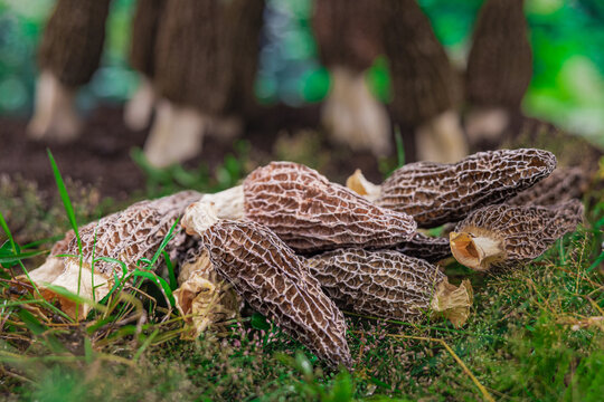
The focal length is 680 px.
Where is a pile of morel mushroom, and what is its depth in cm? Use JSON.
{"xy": [330, 242], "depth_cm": 29.7}
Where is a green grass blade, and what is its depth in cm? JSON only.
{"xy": [68, 211], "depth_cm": 28.0}
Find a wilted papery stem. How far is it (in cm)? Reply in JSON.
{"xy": [453, 302], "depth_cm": 28.5}
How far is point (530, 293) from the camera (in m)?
0.278
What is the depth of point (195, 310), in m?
0.277
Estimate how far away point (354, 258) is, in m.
0.294
